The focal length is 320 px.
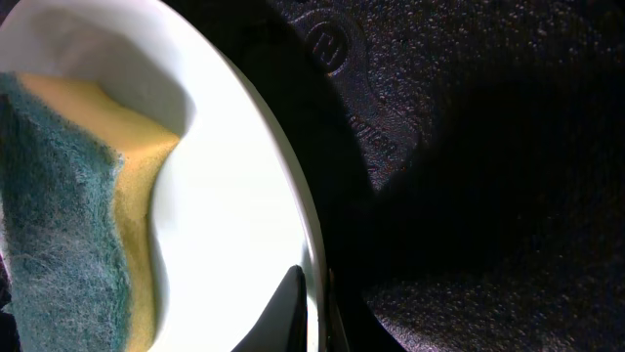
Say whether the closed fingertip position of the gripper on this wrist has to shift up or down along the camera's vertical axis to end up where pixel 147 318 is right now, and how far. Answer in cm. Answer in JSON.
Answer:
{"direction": "down", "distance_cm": 2.7}

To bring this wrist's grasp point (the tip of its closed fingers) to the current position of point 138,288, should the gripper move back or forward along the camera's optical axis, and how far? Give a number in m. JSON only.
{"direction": "forward", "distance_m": 0.031}

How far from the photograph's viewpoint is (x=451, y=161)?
7.6 centimetres

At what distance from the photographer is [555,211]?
68 mm

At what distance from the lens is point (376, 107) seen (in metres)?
0.081

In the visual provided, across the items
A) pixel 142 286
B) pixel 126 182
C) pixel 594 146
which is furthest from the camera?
pixel 142 286

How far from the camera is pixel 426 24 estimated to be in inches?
2.86

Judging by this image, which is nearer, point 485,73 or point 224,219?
point 485,73

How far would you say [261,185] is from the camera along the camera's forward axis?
10.0 cm

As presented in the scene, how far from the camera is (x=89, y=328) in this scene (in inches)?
4.96

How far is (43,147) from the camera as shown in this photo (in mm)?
106

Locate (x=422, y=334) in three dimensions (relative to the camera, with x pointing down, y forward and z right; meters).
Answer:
(0.044, 0.087, 0.031)

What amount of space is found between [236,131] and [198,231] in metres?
0.043

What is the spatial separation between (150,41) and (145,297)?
0.331ft

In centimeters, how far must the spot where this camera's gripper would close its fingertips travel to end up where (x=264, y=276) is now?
2.0

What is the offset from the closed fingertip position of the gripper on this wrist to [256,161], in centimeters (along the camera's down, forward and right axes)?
(-3.9, 0.4, -1.6)

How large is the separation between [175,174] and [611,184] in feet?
0.402

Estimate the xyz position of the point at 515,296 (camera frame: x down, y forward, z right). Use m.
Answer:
(0.029, 0.075, 0.049)

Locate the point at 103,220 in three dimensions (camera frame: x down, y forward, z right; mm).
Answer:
(16, 110, -72)

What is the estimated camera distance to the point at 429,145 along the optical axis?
7.7 cm

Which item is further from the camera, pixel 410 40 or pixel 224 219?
pixel 224 219

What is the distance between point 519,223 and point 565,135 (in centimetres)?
2.1

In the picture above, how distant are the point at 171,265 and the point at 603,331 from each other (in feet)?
0.438

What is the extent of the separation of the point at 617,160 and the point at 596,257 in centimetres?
2.1

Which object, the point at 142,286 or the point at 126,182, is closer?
the point at 126,182

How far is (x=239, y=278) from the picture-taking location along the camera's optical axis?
11.3cm

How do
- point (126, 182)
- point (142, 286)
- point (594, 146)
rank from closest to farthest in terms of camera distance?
1. point (594, 146)
2. point (126, 182)
3. point (142, 286)
